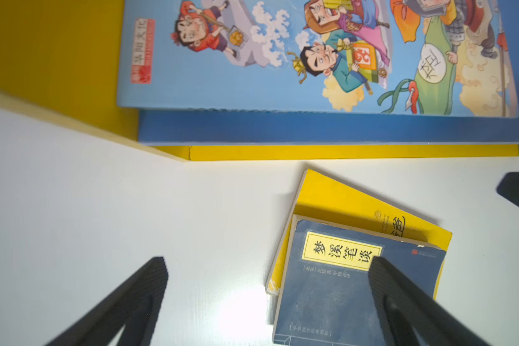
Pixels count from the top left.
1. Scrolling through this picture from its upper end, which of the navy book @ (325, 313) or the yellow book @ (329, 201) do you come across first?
The yellow book
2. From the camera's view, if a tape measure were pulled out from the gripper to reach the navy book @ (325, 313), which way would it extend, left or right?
Right
